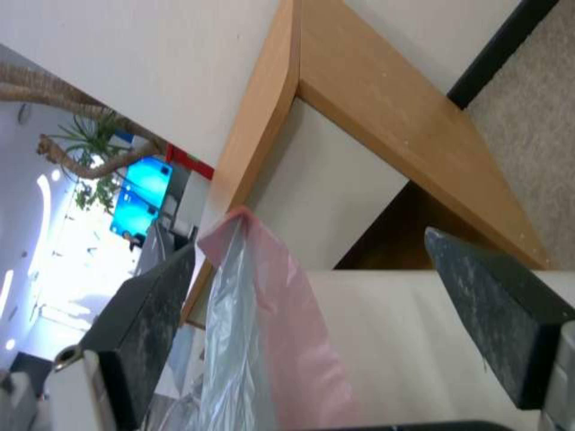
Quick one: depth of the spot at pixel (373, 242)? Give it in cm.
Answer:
70 cm
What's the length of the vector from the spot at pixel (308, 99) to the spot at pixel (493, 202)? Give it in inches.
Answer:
12 in
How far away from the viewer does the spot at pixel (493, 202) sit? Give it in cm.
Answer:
42 cm
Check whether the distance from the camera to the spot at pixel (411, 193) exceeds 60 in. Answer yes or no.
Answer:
no
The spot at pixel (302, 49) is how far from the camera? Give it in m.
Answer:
0.30 m
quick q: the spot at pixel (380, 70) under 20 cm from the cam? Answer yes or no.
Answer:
no
